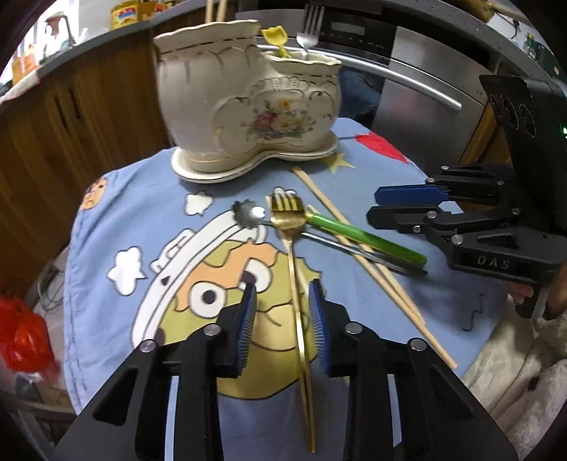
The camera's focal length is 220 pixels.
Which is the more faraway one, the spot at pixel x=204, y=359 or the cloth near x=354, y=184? The farther one is the cloth near x=354, y=184.
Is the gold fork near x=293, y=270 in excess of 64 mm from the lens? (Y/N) Y
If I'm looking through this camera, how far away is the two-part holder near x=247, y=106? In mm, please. 144 mm from the camera.
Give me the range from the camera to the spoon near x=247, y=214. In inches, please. The depth is 7.3 in.
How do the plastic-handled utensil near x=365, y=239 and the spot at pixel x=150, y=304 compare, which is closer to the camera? The spot at pixel x=150, y=304.
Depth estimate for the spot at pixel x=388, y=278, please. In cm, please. Roughly 15.4 cm from the viewpoint.
